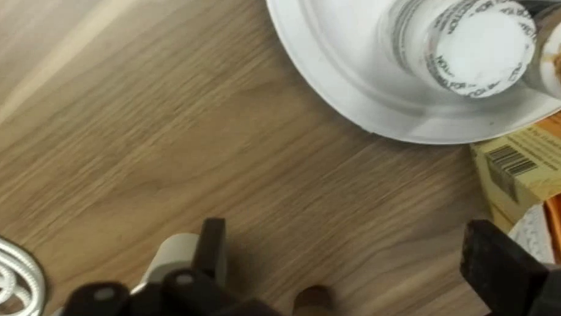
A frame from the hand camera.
What's the camera's distance to pixel (184, 34)?
Roughly 10.2 in
What's the camera's distance to pixel (229, 11)?
Roughly 10.0 in
What's the camera's distance to pixel (256, 185)?
Roughly 11.7 in
What's the camera's distance to pixel (517, 22)?
Roughly 7.0 in
What's the camera's distance to pixel (274, 238)?
Roughly 12.3 in
What's the camera's distance to pixel (59, 299)?
Roughly 12.8 in
